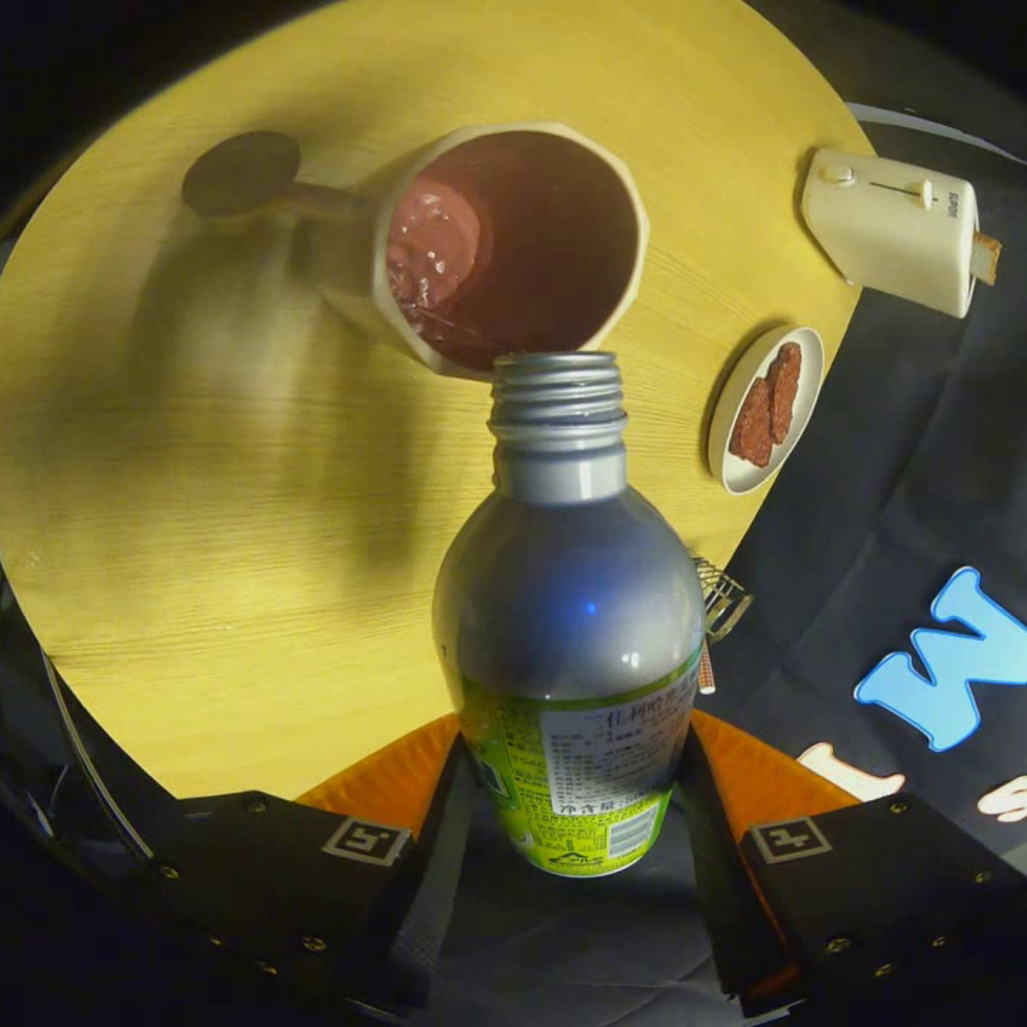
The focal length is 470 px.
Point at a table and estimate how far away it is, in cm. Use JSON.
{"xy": [203, 542], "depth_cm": 17.6}
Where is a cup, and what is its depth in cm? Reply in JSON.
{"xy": [502, 243], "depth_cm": 15.2}
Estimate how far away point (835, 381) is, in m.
0.65
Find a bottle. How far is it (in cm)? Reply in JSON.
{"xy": [569, 599], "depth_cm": 8.2}
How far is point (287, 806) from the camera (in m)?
0.07
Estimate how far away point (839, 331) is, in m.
0.50
